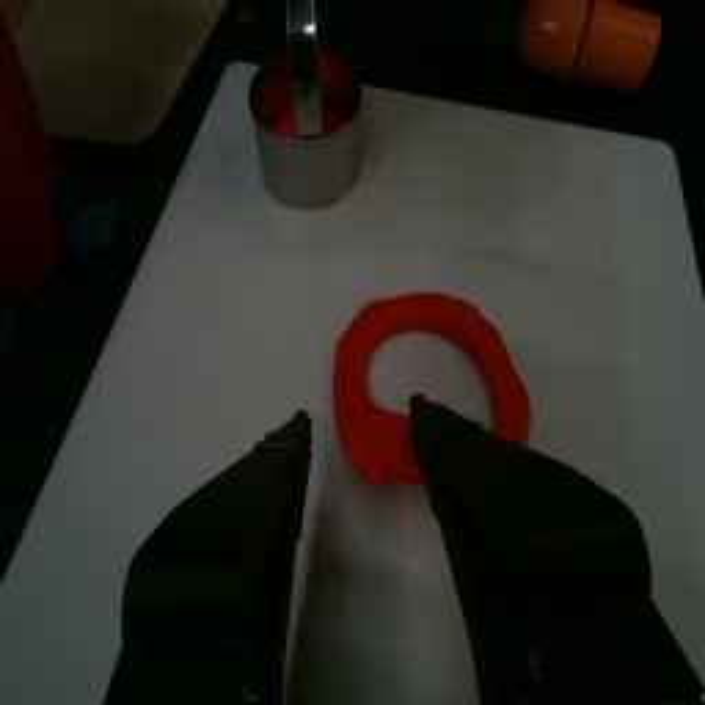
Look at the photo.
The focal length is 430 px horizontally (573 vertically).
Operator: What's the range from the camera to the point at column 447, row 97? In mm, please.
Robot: 275 mm
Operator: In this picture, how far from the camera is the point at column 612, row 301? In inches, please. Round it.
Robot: 8 in
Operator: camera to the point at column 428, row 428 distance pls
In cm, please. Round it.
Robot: 13 cm
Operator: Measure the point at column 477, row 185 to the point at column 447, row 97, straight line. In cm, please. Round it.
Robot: 6 cm
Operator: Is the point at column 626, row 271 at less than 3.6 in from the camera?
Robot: no
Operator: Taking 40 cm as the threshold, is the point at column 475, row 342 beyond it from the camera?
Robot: no
